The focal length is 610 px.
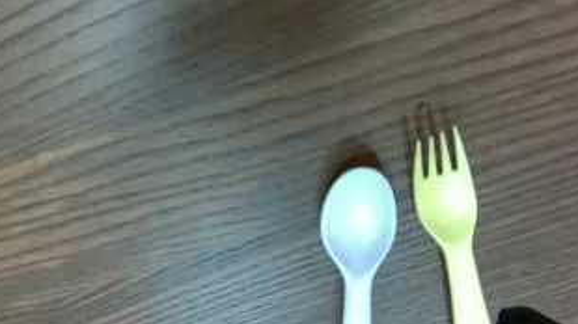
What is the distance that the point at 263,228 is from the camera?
28.2 cm

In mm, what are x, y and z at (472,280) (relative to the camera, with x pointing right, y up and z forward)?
(80, -52, 292)

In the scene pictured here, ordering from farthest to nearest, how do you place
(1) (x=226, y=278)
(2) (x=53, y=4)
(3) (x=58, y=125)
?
(1) (x=226, y=278) → (3) (x=58, y=125) → (2) (x=53, y=4)

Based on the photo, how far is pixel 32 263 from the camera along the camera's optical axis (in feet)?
0.923

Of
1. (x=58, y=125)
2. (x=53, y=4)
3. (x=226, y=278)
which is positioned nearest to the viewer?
(x=53, y=4)

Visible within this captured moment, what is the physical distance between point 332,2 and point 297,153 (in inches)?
2.62

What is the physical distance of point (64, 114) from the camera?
253mm

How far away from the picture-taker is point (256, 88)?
0.838 ft

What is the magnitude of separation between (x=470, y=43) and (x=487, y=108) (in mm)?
30

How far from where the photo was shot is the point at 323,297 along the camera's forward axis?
29.9 centimetres

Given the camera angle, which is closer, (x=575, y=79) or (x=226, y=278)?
(x=575, y=79)

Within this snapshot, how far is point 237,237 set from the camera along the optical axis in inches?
11.16

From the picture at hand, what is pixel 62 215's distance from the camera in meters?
0.272

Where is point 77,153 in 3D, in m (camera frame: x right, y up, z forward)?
(-0.095, 0.004, 0.261)

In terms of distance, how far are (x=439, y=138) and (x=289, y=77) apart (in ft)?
0.227

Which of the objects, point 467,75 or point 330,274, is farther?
point 330,274

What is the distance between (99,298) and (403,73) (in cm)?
17.7

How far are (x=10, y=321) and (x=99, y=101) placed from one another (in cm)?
13.0

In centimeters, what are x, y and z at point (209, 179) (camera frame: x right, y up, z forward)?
(-3.6, -0.8, 27.0)

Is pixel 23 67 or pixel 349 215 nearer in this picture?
pixel 23 67

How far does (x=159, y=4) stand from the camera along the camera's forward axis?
0.780ft

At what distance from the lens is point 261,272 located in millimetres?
292

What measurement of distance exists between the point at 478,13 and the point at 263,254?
0.139 m
